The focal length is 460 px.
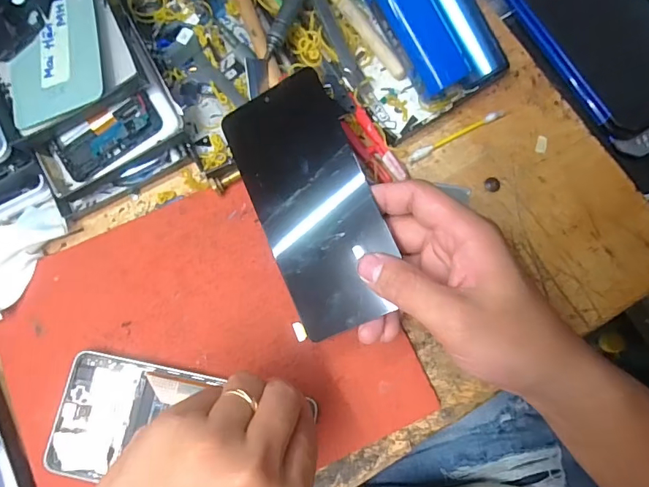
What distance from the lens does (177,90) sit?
0.339 metres

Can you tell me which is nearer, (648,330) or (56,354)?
(56,354)

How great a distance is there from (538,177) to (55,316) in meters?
0.346

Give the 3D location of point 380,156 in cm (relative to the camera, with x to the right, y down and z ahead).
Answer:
(3.9, -6.1, 32.5)

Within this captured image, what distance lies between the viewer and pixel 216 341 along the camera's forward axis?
1.006 feet

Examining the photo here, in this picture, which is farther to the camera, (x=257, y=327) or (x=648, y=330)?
(x=648, y=330)

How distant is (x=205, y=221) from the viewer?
32.3 cm

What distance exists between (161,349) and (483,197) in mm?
242

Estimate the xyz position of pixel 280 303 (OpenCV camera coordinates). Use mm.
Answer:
(-30, 40, 311)

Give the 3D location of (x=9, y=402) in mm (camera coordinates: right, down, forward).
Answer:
(-207, 104, 304)

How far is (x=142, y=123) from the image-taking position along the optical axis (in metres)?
0.302

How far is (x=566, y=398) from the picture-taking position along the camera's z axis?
238mm

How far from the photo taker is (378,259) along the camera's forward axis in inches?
10.21

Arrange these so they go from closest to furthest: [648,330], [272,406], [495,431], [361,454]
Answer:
1. [272,406]
2. [361,454]
3. [495,431]
4. [648,330]

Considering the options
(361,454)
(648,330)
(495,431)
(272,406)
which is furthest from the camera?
(648,330)

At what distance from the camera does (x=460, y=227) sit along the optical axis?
247mm

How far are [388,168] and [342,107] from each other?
0.056m

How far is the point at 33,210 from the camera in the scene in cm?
32.8

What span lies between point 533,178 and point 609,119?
0.233 ft

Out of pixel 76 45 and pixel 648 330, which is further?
pixel 648 330

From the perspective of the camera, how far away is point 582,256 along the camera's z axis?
31.2cm

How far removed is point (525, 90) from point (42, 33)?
33.5 cm

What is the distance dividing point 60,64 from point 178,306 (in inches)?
6.90
